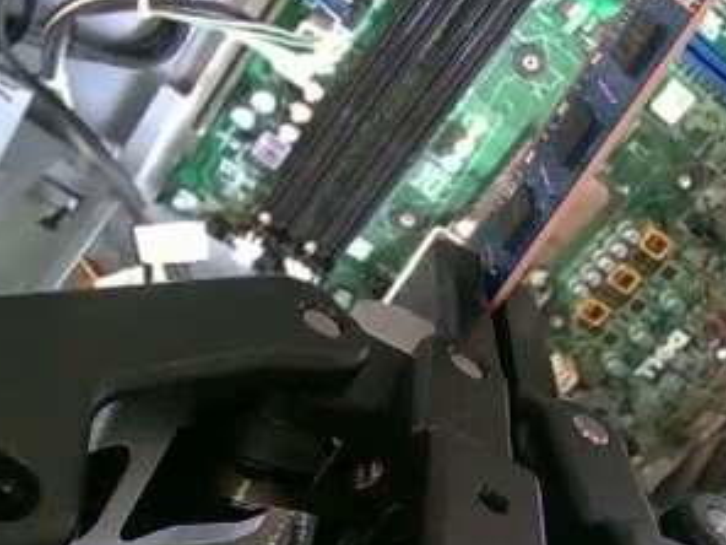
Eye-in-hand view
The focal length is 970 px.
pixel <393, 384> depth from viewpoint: 11.4 cm.
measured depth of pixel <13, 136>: 35.8 cm.
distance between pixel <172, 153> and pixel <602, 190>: 16.3 cm.
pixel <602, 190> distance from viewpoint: 36.4 cm.
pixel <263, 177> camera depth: 37.2 cm.
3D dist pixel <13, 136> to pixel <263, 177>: 8.9 cm.
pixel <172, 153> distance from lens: 37.8 cm.
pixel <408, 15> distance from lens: 33.7 cm.
